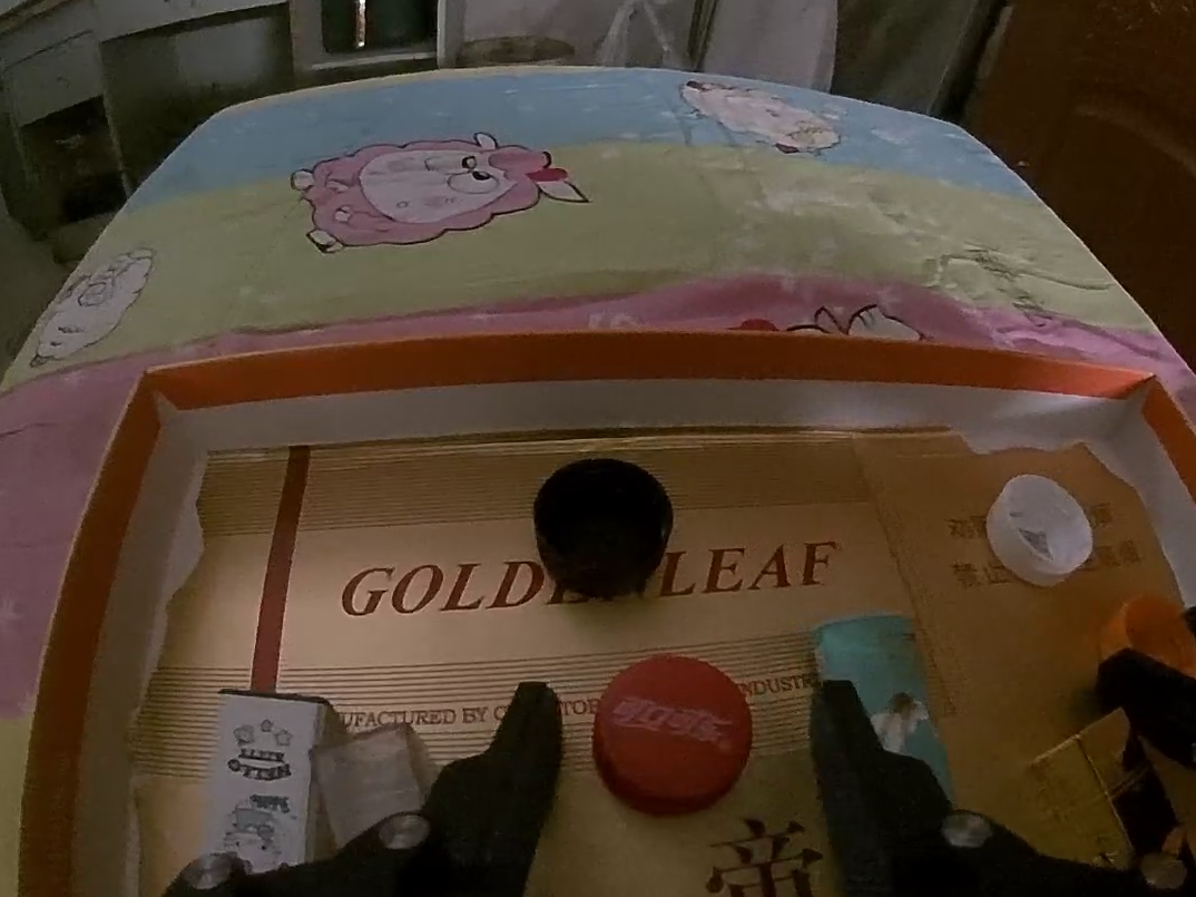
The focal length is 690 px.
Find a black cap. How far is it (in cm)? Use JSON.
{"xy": [601, 522], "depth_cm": 15.0}
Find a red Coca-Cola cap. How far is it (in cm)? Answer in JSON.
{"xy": [674, 733], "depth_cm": 11.5}
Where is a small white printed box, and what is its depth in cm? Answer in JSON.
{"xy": [271, 770], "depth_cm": 9.7}
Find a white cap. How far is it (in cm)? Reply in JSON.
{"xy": [1039, 527], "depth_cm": 16.6}
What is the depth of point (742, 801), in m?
0.122
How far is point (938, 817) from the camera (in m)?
0.080
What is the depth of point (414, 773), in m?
0.100
